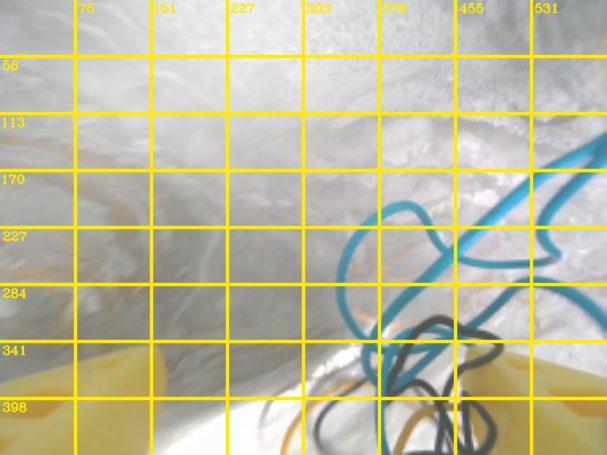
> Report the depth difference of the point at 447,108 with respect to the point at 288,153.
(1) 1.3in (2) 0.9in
(2)
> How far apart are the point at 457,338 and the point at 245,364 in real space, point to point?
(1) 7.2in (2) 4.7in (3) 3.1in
(3)
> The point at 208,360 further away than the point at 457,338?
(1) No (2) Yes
(1)
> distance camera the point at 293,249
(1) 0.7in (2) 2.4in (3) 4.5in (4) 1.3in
(3)
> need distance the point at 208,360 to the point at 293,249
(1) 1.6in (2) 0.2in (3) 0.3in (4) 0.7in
(1)
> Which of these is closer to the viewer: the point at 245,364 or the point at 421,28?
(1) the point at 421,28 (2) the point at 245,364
(2)
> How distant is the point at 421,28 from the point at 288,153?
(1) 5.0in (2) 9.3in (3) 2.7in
(3)
